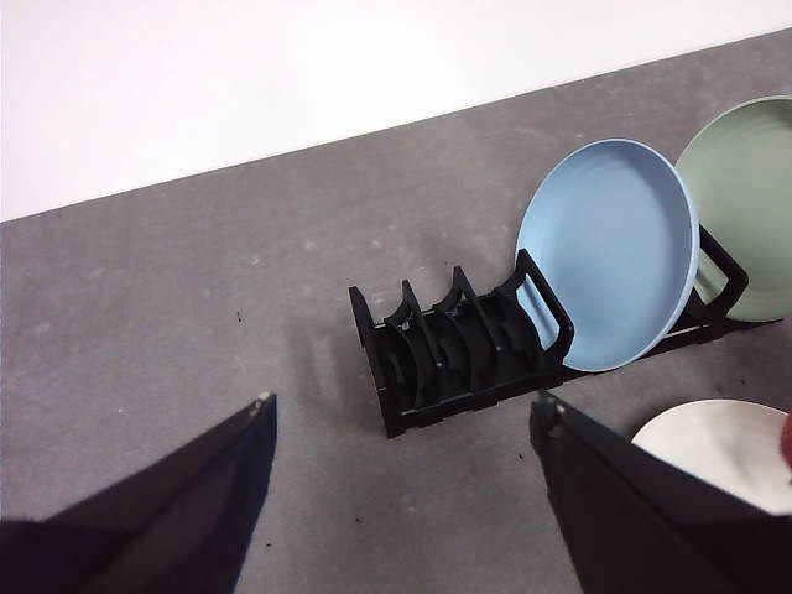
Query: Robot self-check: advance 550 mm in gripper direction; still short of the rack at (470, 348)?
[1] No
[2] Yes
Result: [1] No
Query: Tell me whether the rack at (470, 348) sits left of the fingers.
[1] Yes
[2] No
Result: [2] No
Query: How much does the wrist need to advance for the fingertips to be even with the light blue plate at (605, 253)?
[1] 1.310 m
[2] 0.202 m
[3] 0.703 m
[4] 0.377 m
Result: [4] 0.377 m
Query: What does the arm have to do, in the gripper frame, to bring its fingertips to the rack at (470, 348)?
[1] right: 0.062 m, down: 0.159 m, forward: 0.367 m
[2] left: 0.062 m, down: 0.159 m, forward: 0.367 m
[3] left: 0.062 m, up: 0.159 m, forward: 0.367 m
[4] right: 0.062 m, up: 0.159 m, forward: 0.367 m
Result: [1] right: 0.062 m, down: 0.159 m, forward: 0.367 m
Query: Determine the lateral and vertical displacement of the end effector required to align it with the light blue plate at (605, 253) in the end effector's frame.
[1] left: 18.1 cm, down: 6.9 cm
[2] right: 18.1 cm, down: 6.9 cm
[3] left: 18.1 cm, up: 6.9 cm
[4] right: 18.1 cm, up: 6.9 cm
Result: [2] right: 18.1 cm, down: 6.9 cm
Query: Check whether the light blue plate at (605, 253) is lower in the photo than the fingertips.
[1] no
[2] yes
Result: [1] no
